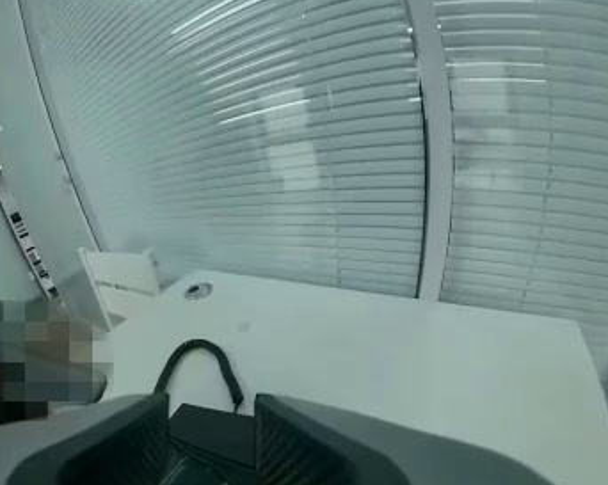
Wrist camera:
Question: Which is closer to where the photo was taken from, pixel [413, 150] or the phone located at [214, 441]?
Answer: the phone located at [214, 441]

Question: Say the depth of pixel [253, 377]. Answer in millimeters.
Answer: 335 millimetres

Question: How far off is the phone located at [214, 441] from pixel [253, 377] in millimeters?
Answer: 150 millimetres

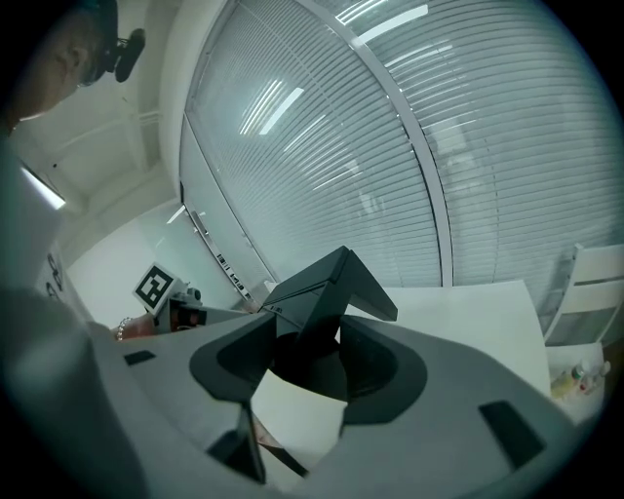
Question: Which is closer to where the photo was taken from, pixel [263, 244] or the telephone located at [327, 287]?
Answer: the telephone located at [327, 287]

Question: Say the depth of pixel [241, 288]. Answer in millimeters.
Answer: 3071 millimetres

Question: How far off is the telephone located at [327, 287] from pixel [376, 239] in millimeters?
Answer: 464 millimetres

